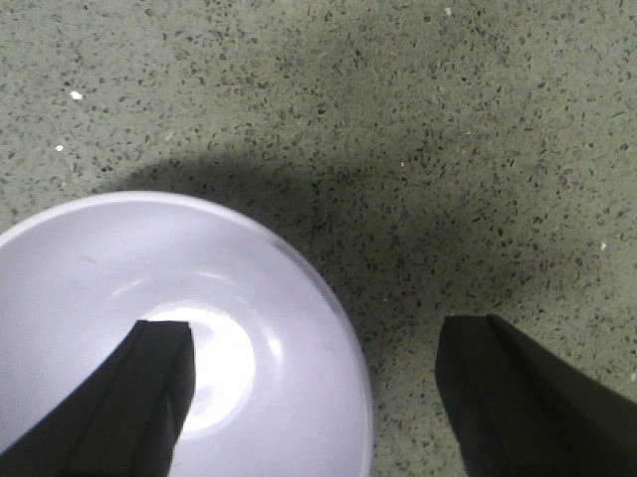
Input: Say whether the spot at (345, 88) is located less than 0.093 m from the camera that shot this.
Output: nope
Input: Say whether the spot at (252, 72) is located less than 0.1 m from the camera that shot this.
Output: nope
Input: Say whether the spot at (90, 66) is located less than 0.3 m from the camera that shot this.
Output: yep
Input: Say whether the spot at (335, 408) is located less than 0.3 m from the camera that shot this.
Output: yep
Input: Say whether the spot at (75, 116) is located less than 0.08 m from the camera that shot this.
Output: nope
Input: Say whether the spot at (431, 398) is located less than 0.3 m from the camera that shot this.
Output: yep
